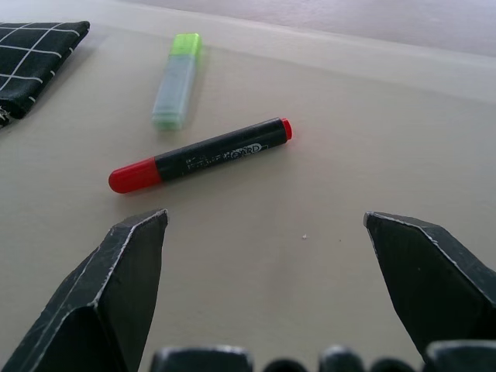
If the highlighter at pixel x=177, y=80 were pushed directly away from the pouch at pixel x=35, y=61, would it move to the left or right in the image?
=> right
If the robot kept only the right half of the image, would the pouch at pixel x=35, y=61 still be visible?
=> no
Viewed upside down, would the pouch at pixel x=35, y=61 look higher in the photo than the marker at pixel x=200, y=153?
=> no
